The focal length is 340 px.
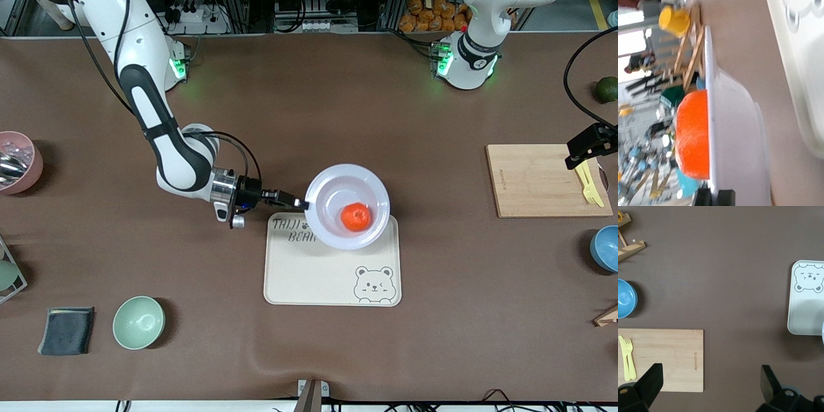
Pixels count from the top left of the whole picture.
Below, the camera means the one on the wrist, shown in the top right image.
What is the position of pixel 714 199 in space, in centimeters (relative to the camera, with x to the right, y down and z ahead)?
(-0.2, 4.2, 15.2)

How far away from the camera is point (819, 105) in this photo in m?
0.390

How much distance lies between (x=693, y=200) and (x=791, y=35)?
0.312 meters

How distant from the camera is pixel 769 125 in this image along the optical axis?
0.623 metres

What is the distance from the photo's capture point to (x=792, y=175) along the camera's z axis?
56.9cm

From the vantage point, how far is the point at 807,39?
1.242 feet

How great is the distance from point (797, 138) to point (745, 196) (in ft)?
1.138

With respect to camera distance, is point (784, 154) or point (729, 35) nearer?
point (784, 154)

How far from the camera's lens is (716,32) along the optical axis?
34.15 inches

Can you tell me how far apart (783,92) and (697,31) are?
587 millimetres

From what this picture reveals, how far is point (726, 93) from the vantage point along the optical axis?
19.1 centimetres

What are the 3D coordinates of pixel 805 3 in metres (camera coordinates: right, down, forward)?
(0.093, -0.110, 0.363)

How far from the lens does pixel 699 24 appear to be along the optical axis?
1037mm

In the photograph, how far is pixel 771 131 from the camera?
2.032ft
